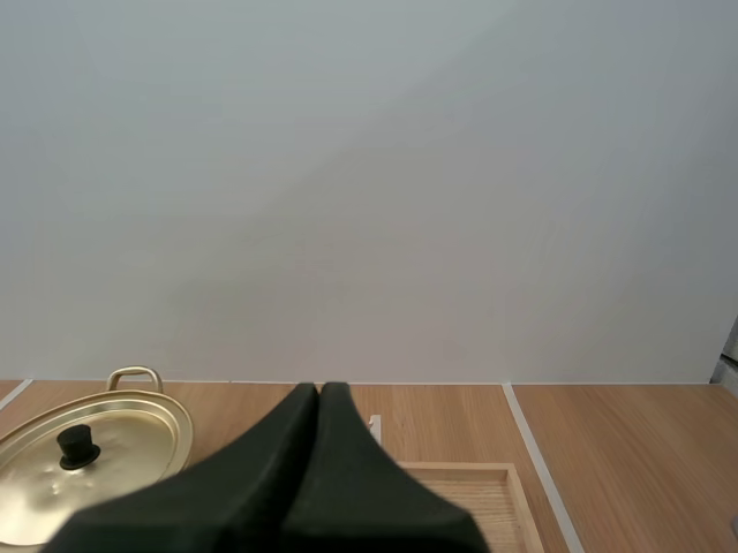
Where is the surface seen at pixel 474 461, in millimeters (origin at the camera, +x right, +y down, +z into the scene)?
(104, 182, 449)

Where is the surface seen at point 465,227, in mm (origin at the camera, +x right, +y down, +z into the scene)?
(98, -56, 468)

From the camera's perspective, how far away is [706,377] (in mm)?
557

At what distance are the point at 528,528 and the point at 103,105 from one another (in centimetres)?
53.0

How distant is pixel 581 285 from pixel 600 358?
11.2cm

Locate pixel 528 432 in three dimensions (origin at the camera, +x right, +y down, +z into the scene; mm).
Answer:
(171, 166, 486)

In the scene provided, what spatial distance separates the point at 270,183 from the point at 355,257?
118 mm

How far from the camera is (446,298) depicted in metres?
0.51

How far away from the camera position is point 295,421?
0.09 meters

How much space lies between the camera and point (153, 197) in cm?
46.0

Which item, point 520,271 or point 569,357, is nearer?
point 520,271

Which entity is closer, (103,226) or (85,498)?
(85,498)

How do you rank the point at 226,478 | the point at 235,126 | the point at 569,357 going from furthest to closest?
the point at 569,357 → the point at 235,126 → the point at 226,478

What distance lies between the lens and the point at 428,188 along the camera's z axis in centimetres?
44.9

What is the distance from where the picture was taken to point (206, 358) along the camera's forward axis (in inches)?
21.92

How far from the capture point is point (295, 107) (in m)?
0.42

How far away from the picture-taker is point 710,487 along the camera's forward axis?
0.41 meters

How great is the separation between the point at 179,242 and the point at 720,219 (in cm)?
57.4

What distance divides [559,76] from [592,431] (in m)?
0.37

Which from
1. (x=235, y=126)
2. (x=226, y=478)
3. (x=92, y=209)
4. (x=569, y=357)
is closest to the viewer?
(x=226, y=478)

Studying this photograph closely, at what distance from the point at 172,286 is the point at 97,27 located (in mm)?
260

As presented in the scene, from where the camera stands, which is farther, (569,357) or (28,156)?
(569,357)

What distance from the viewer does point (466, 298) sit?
509mm
